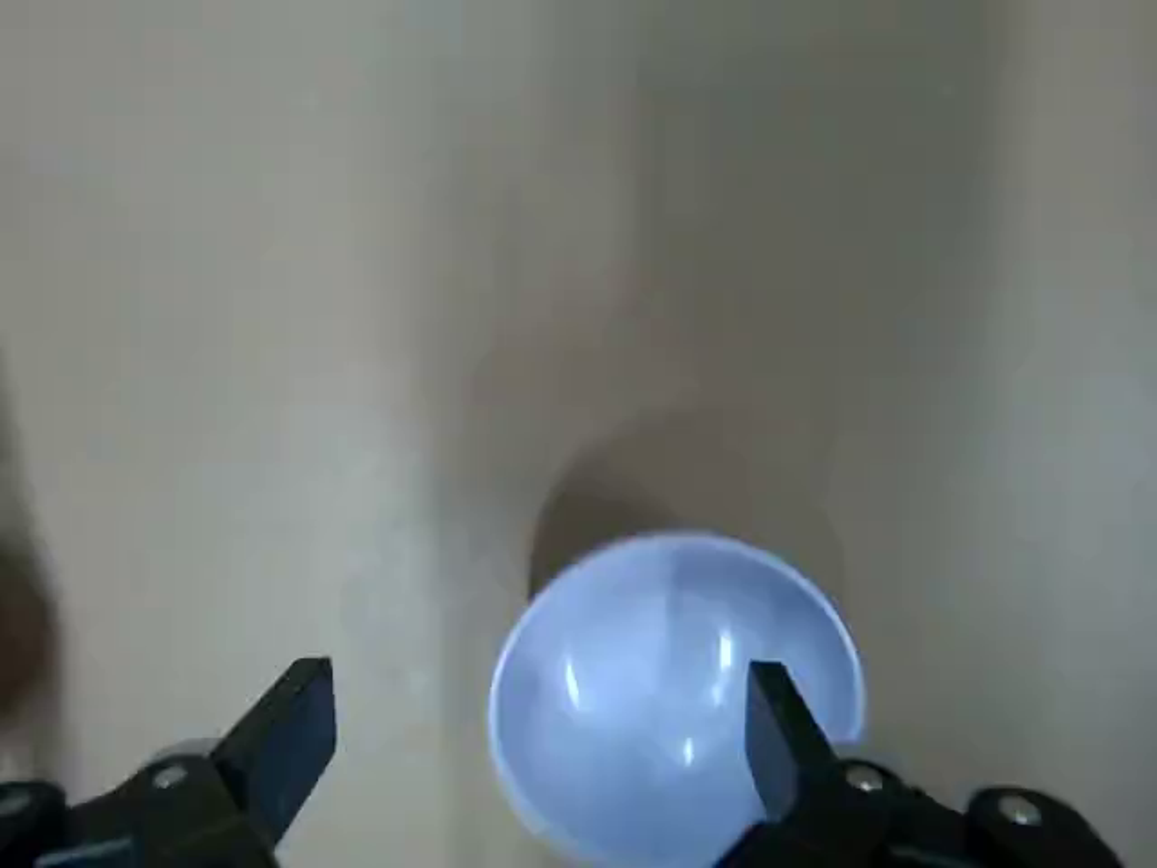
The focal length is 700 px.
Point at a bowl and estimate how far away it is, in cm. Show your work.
Position in the image: (620, 673)
Opposite edges: (521, 818), (801, 575)
Apparent span = √((801 - 521)² + (818 - 575)²) = 371 px
Physical span ≈ 13.3 cm
Distance = focal length · physical span / apparent span = 700 · 13.3 / 371 = 25.1 cm
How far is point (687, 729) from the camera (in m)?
0.279
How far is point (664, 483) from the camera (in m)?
0.278
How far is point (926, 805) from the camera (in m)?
0.096
